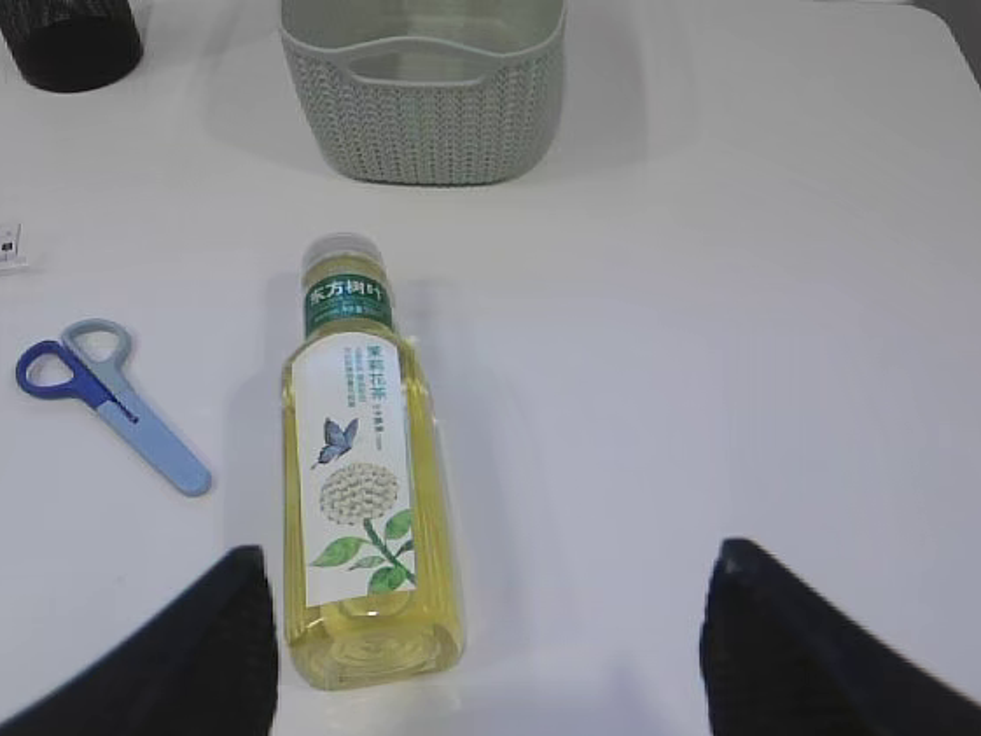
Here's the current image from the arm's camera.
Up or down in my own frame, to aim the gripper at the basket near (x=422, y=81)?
up
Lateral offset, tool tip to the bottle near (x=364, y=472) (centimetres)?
left by 4.2
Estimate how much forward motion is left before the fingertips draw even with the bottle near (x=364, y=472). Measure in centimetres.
17.6
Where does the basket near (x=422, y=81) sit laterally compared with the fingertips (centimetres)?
left by 2.6
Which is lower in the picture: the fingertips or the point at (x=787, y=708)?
The point at (x=787, y=708).
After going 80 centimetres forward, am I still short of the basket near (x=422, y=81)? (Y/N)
N.
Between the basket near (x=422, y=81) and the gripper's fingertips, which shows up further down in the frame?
The gripper's fingertips.
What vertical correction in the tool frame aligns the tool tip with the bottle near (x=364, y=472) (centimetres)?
down by 8.6
